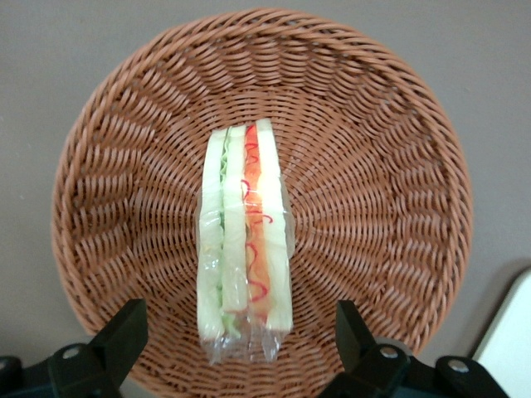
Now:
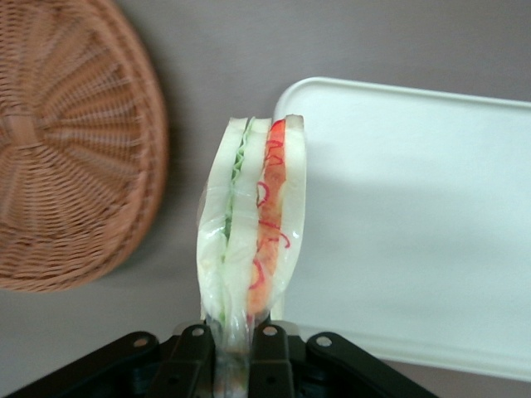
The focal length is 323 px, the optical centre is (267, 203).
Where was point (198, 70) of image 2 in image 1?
hidden
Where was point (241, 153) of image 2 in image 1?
moved
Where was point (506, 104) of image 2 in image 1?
out of view
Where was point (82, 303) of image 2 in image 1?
out of view
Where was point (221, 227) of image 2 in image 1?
moved
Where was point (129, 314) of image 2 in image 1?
out of view
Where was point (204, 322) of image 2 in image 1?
on the gripper
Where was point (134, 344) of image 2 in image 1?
on the gripper
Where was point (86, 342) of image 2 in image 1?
out of view
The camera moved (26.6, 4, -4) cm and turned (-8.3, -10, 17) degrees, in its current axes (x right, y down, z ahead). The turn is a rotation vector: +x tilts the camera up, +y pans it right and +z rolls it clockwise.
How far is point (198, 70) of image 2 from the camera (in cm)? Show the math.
In image 1: hidden, so can't triangulate
Estimated depth ≈ 28.6 cm
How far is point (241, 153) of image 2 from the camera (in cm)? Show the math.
In image 1: it moved, so can't triangulate
Estimated depth ≈ 16.1 cm
